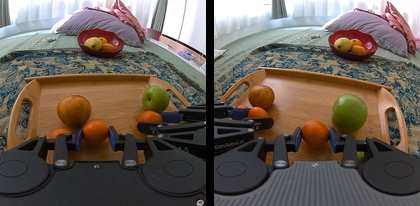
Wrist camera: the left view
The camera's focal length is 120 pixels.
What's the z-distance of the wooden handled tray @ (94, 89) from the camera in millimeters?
Looks like 269 mm.

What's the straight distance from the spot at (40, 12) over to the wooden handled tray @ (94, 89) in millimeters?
My estimate is 1539 mm.

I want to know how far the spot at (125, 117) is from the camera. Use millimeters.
Looks like 218 mm.

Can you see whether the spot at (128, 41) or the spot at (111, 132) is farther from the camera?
The spot at (128, 41) sits farther back.

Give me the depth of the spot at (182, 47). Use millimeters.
Somewhere near 1084 mm.

